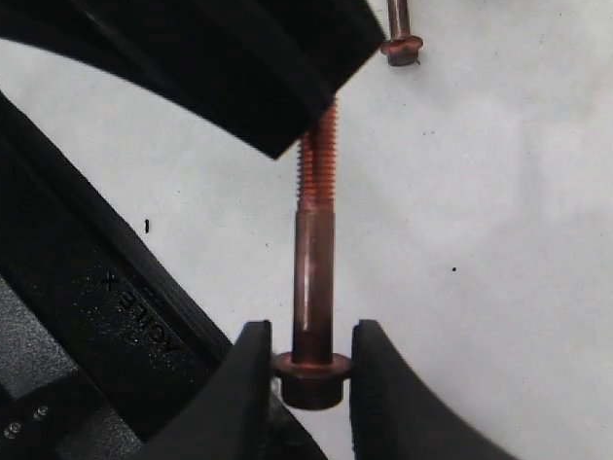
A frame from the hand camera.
Question: need distance the point at (44, 442) to the long copper-coloured metal bolt near (315, 248)
[cm] Just the number.
Answer: 28.6

Question: From this vantage point, how far off is the long copper-coloured metal bolt near (315, 248)? [cm] Just the number.
Answer: 10.2

Question: I'd like to know the distance between the point at (1, 254) and the point at (71, 66). [cm] Just the number.
Answer: 12.4

Question: Tell me the distance from the viewpoint to the point at (362, 173). [cm] Just the number.
Answer: 24.6

Question: Is it the point at (71, 66) or the point at (479, 144) that's closer to the camera?
Answer: point at (479, 144)

Question: I need the actual distance from the point at (148, 230) to the point at (587, 397), not the on-screen one. [cm] Just the number.
Answer: 24.8

Question: What's the camera depth reading for the point at (148, 230)? [cm] Just the number.
Answer: 28.3

